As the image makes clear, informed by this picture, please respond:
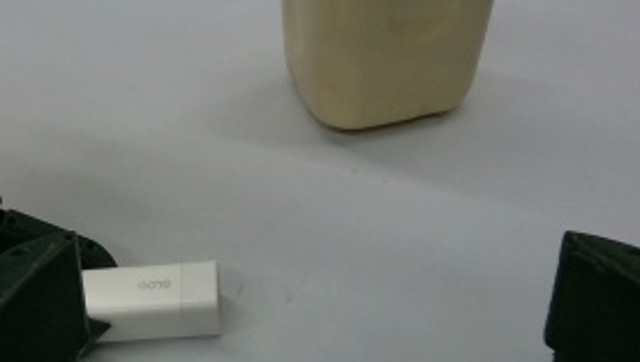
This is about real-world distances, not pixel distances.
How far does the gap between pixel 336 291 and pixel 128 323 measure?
0.238 feet

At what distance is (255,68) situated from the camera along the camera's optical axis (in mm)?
305

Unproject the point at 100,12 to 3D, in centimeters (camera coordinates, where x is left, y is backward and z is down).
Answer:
(16.8, -37.8, -12.9)

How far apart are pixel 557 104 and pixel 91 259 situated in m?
0.232

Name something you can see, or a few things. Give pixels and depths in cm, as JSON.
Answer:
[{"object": "block", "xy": [158, 298], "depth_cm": 15.2}, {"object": "cup", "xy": [387, 33], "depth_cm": 21.5}]

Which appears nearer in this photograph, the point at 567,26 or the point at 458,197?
the point at 458,197

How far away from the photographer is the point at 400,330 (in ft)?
0.550

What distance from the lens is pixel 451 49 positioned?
23.1 centimetres

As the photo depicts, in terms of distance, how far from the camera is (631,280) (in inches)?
3.08

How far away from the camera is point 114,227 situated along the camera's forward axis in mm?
205

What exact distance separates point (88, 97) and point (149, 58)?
0.051 metres

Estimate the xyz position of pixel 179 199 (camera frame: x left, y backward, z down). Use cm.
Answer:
(6.3, -21.8, 0.8)

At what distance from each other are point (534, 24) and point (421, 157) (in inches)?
6.31

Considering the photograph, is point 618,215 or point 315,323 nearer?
point 315,323

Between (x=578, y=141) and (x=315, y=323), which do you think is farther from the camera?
(x=578, y=141)

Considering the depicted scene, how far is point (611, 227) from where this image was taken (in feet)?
0.668

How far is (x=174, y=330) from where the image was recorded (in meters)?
0.153

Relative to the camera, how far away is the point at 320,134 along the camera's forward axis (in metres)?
0.253
